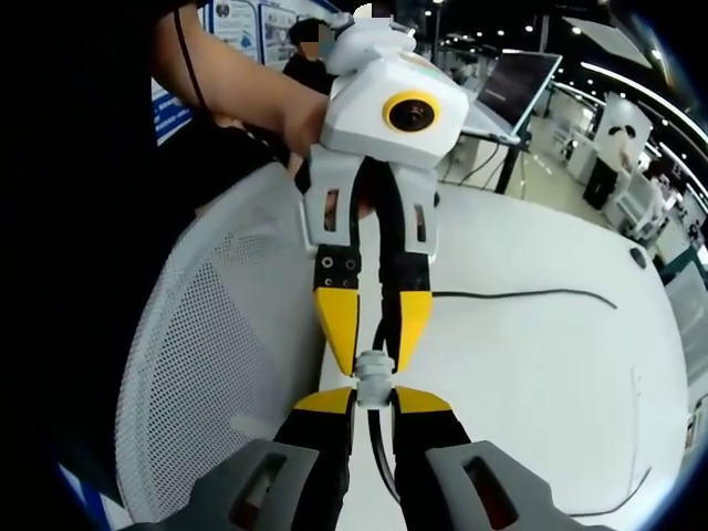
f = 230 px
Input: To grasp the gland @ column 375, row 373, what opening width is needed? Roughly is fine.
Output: roughly 2 cm
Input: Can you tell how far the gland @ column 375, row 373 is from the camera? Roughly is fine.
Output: 11 cm, roughly.
